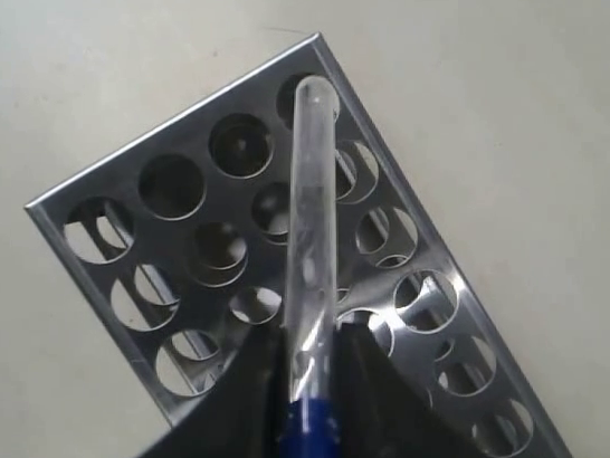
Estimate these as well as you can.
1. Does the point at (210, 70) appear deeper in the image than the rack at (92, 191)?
yes
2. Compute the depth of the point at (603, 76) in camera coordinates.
11.2 in
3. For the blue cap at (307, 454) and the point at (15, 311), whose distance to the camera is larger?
the point at (15, 311)
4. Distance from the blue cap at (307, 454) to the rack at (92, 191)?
4.6 in
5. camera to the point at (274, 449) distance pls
3.9 in
